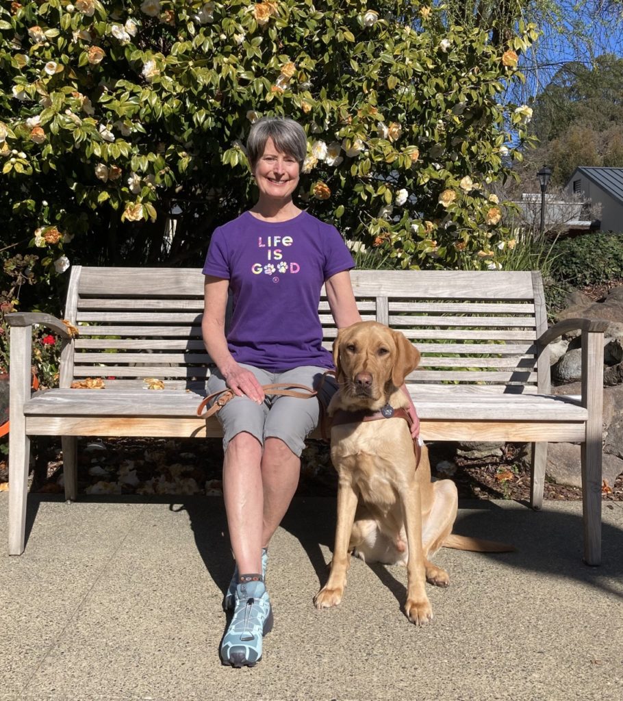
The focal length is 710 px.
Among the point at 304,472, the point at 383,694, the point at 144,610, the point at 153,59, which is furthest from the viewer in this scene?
the point at 304,472

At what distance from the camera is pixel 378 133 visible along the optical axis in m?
4.43

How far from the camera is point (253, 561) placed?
2.59 m

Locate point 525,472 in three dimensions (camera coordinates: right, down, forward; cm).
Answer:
(141, 80, 467)

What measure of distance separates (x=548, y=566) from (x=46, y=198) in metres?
3.64

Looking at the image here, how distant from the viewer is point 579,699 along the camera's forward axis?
2.17 metres

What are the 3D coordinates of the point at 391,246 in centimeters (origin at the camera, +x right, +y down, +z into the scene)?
(54, -70, 480)

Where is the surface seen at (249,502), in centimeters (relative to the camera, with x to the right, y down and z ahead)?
(-23, 57, 266)

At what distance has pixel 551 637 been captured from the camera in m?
2.54

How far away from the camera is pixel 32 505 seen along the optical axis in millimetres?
3943

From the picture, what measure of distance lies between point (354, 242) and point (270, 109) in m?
1.18

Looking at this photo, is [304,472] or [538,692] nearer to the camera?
[538,692]

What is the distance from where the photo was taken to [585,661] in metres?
2.38

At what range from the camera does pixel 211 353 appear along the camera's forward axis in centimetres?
323

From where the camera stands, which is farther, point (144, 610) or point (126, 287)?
point (126, 287)

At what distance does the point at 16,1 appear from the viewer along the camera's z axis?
12.9ft

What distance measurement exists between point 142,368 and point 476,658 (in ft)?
8.21

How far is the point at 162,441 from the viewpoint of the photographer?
16.8 ft

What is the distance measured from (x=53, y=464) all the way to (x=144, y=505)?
3.33 feet

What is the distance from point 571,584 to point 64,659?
203cm

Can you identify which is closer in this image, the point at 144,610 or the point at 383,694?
the point at 383,694

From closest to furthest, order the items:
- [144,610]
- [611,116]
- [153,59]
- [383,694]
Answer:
[383,694], [144,610], [153,59], [611,116]

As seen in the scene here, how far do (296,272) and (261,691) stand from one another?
5.76 ft
